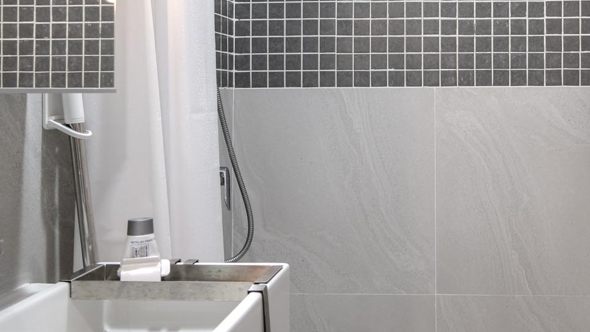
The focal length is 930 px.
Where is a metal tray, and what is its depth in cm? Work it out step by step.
Position in the image: (172, 282)
Edge pixels: (61, 281), (279, 271)
Span in the image = √((279 − 61)² + (281 − 271)²) = 218 px
Real span ≈ 37.2 cm
Distance = focal length × real span ÷ span in the image = 930 × 37.2 ÷ 218 = 158.7 cm
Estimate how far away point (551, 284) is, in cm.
244.0
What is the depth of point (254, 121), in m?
2.500
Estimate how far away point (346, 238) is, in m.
2.467
